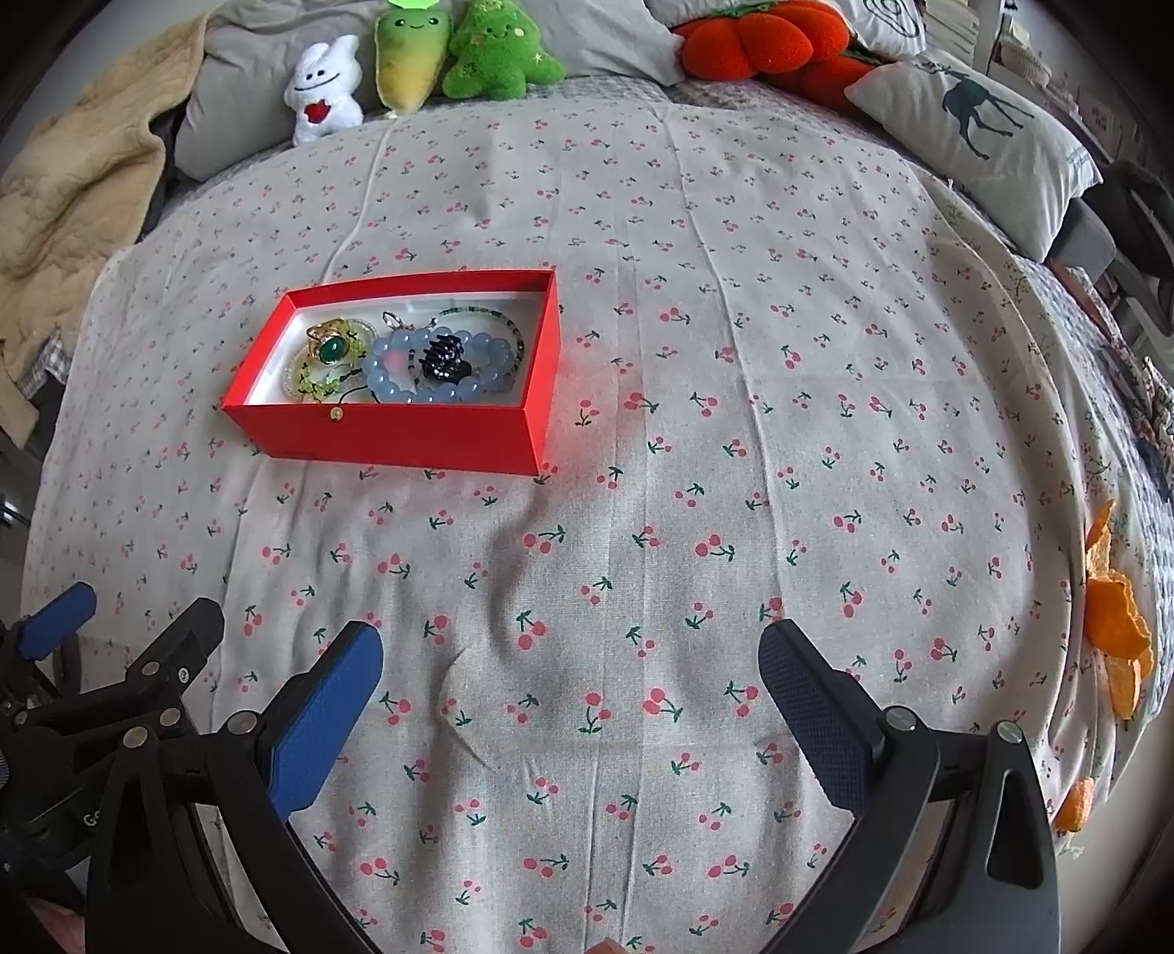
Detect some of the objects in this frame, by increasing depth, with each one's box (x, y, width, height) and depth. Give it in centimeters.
red box: [222, 269, 339, 207], 19.9 cm
blue bead bracelet: [362, 326, 158, 78], 20.5 cm

